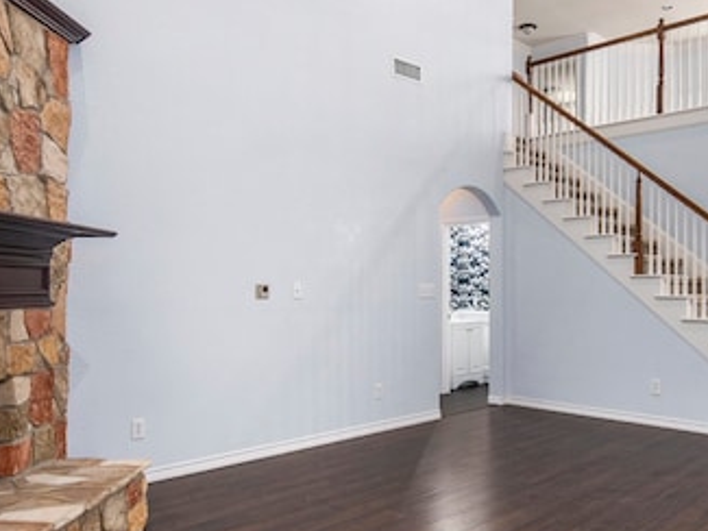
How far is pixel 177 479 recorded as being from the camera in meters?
4.71

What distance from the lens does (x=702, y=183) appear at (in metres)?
6.80

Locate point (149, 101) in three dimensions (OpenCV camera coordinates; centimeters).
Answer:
(-126, -105, 468)

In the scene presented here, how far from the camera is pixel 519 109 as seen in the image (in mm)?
7885

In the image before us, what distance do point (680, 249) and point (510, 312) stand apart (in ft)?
6.01

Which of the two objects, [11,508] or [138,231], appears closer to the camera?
[11,508]

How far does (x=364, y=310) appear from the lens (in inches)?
232

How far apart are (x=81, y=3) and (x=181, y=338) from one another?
213cm

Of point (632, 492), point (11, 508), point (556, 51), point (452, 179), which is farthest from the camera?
point (556, 51)

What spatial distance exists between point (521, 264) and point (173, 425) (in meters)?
3.76

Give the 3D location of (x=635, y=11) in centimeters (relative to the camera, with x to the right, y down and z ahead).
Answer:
(422, -382, 979)

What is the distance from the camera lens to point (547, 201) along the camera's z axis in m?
6.72

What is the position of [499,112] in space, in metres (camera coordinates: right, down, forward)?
(1.57, -1.64, 7.19)

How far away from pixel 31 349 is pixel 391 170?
3.26 meters

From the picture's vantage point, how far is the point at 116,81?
178 inches

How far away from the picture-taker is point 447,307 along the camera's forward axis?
7.84 meters

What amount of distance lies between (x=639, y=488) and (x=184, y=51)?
161 inches

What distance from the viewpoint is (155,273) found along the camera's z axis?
185 inches

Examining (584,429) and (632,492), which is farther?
(584,429)

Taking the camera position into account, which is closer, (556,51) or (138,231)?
(138,231)

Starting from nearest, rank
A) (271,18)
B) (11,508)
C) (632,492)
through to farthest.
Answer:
1. (11,508)
2. (632,492)
3. (271,18)

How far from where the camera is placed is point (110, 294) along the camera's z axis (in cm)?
450

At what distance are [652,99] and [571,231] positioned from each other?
4.69 meters
